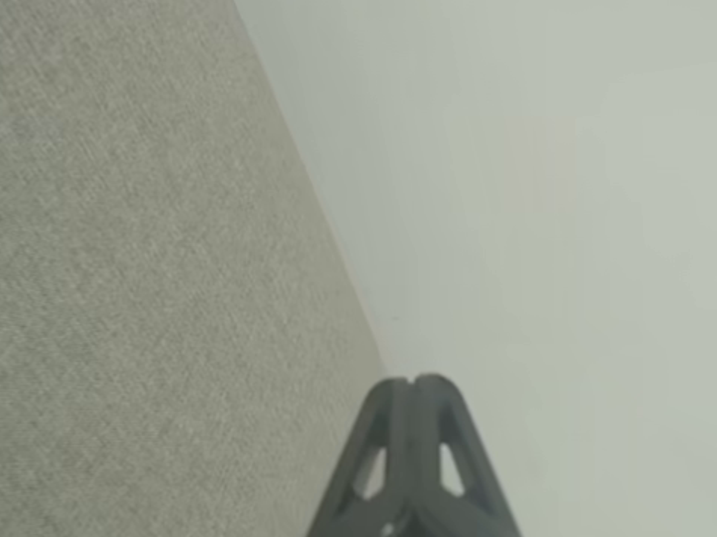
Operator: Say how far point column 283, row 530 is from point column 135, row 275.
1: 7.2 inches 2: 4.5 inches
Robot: 2
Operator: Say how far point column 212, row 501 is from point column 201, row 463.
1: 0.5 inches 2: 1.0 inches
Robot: 1
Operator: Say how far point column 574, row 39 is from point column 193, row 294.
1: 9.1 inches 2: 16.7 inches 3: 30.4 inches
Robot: 2
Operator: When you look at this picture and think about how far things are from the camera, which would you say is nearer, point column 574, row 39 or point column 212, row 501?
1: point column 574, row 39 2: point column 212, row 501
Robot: 2
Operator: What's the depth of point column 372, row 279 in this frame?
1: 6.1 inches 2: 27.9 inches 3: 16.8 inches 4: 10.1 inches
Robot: 2
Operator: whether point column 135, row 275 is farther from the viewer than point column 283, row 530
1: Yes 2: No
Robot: 2
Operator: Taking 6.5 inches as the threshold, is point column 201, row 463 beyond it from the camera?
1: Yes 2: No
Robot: 1
